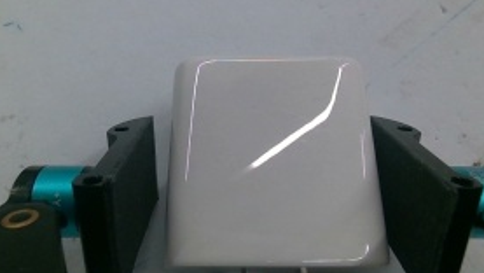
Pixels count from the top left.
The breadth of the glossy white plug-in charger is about 4 centimetres.
